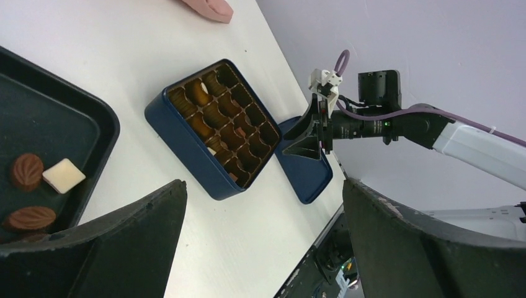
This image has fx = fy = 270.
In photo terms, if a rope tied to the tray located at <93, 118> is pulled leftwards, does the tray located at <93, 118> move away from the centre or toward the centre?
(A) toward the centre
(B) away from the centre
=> B
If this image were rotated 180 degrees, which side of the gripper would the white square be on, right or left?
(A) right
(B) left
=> A
